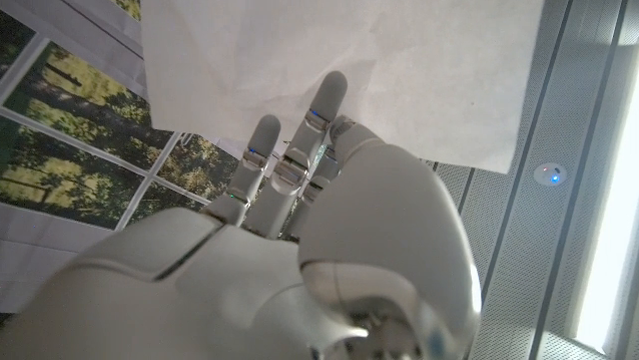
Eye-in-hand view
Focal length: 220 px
What's the camera depth reading for the spot at (535, 336)?
[A] 50.7 cm
[B] 91.3 cm
[C] 164.5 cm
[B] 91.3 cm
What's the camera depth reading for the spot at (62, 140)?
[A] 135.2 cm
[B] 255.4 cm
[C] 71.6 cm
[D] 37.9 cm
[D] 37.9 cm
What's the camera depth reading for the spot at (555, 326)?
[A] 42.9 cm
[B] 89.6 cm
[B] 89.6 cm
What's the camera depth reading for the spot at (580, 172)?
[A] 46.4 cm
[B] 101.1 cm
[C] 220.2 cm
[B] 101.1 cm
